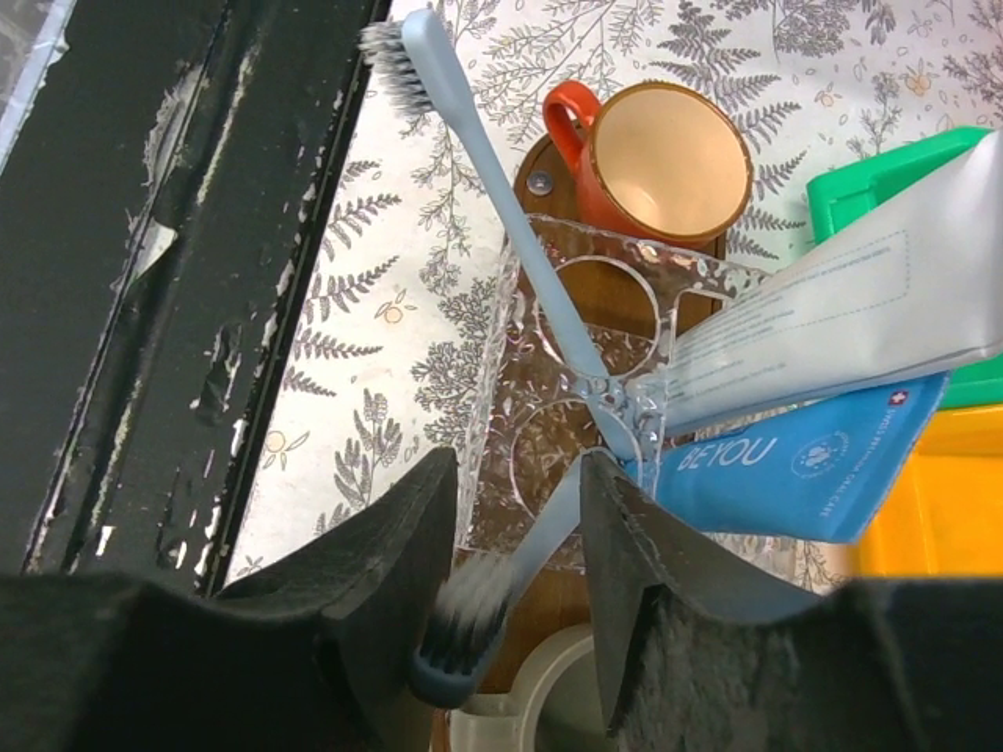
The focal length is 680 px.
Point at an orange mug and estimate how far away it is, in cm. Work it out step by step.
Location: (659, 163)
Endpoints: (552, 138), (751, 181)
Size in pixels = sqrt((751 - 552)^2 + (181 - 138)^2) = 204 px
Actual size ≈ 7.9 cm
Distance = focal length * actual size / size in pixels = 680 * 7.9 / 204 = 26.3 cm
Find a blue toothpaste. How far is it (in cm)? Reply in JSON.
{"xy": [793, 477], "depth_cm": 15.3}
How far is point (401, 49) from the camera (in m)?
0.135
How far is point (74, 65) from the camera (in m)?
0.290
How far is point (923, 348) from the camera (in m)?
0.130
